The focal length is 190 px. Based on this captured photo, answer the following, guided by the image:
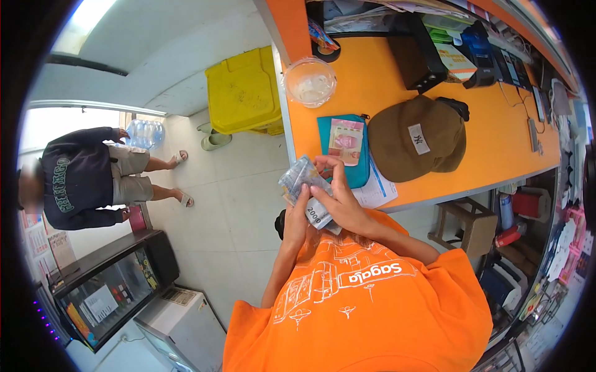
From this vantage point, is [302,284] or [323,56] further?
[323,56]

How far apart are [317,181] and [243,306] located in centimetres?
28.7

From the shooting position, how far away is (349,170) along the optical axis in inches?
15.35

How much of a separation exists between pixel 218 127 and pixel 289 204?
64.7 cm

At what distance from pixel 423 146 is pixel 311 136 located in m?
0.236

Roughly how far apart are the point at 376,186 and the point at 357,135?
0.121m

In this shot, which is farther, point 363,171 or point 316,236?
point 363,171

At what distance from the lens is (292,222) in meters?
0.292

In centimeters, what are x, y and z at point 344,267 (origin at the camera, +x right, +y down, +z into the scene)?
(5.1, 11.8, 25.8)

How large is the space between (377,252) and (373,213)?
128 mm

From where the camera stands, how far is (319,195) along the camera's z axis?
11.72 inches

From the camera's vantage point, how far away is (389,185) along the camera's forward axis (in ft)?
1.314

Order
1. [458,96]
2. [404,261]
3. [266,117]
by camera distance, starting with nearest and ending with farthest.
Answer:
[404,261] → [458,96] → [266,117]

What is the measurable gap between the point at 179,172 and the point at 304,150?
5.008ft

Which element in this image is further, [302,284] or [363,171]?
[363,171]

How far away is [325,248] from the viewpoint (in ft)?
0.940

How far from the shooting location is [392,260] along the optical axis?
0.770ft

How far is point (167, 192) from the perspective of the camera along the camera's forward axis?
1261 mm

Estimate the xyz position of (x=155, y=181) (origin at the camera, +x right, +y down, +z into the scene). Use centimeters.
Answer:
(-147.5, -5.6, 137.6)

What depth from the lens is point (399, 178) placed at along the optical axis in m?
0.393

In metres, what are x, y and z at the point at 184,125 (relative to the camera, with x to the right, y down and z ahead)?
(-1.092, -0.539, 1.336)

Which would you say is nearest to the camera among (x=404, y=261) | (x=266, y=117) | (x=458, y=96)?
(x=404, y=261)

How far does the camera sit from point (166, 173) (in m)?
1.399
